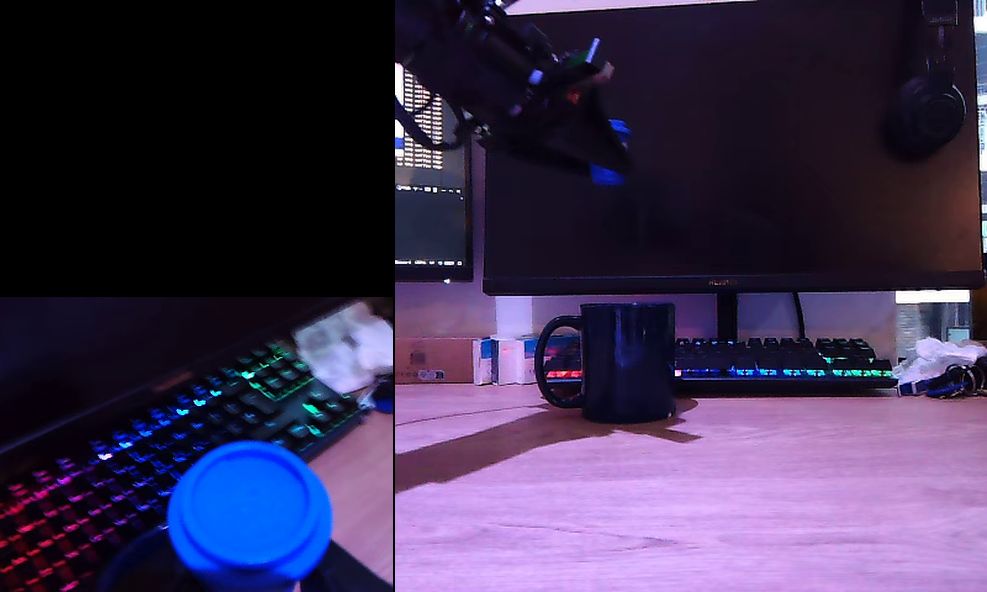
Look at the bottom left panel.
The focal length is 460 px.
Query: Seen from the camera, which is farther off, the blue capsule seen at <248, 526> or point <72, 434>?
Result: point <72, 434>
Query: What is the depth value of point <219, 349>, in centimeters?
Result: 32.3 centimeters
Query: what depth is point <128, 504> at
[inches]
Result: 13.6 inches
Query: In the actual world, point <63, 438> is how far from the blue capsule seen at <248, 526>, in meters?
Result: 0.216 meters
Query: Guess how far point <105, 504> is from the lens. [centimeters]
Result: 34.4 centimeters
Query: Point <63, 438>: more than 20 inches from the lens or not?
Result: nope
